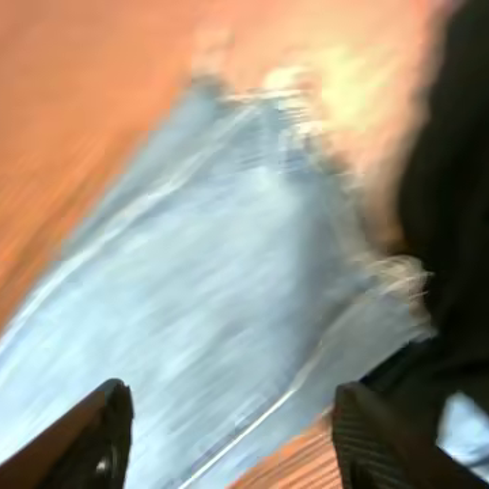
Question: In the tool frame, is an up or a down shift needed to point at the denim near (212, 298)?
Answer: down

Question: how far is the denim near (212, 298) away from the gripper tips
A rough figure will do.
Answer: 0.14 m

